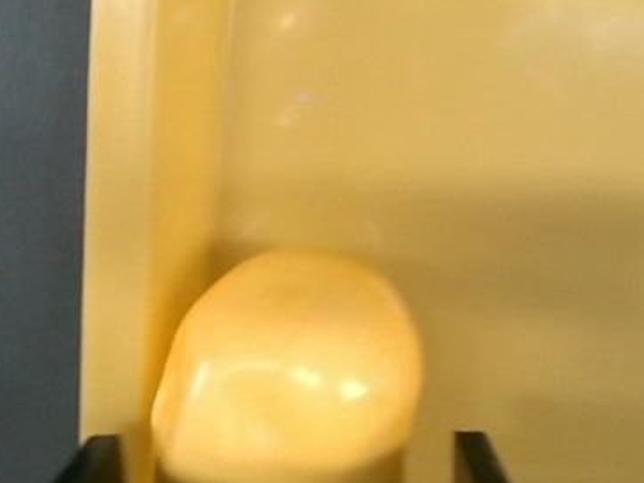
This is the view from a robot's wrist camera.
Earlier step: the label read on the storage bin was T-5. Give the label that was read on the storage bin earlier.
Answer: The storage bin's label was T-5.
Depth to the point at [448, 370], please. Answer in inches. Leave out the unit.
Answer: 7.5
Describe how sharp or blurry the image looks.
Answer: The image is soft and somewhat blurry, with little fine detail.
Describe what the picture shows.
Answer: A smooth, shiny, rounded yellow-orange object sits near the side wall of a yellow tray, with dark gripper tips at the bottom edge and a dark surface to the left.
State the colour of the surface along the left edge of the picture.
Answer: It is dark grey.
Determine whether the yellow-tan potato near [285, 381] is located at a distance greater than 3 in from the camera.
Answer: yes
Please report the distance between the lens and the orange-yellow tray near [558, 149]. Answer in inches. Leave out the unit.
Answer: 7.0
